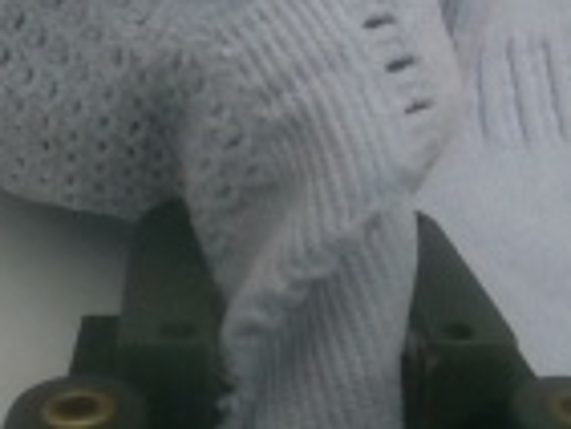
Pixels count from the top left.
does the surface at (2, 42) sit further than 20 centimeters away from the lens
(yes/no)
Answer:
No.
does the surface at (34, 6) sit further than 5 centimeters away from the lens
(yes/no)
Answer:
Yes.
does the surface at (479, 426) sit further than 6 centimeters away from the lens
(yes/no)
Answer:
Yes.
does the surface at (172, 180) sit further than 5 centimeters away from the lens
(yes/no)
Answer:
Yes.
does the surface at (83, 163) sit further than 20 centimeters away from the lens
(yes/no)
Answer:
No.
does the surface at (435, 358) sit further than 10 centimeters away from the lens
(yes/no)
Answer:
No.
